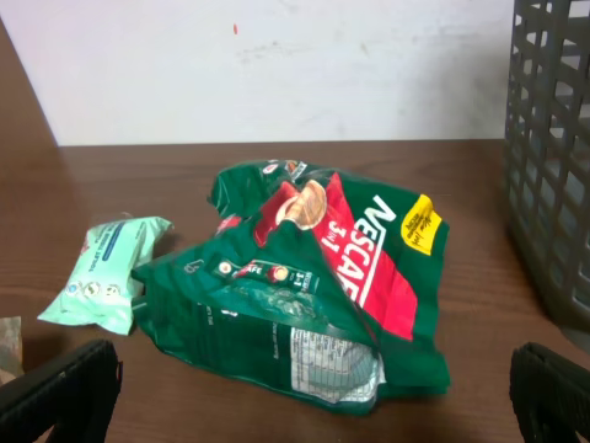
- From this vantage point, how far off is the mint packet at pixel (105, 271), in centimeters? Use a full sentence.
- The distance from the camera to the mint packet at pixel (105, 271) is 34.3 cm.
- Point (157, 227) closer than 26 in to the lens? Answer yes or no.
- Yes
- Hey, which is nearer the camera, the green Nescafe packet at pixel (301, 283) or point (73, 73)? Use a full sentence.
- In the depth comparison of the green Nescafe packet at pixel (301, 283) and point (73, 73), the closer one is the green Nescafe packet at pixel (301, 283).
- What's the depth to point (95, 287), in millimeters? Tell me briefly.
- Point (95, 287) appears at a camera distance of 337 mm.
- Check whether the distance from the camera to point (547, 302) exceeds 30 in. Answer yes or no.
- No
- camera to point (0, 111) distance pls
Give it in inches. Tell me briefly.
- Looking through the camera, point (0, 111) is about 23.9 in away.
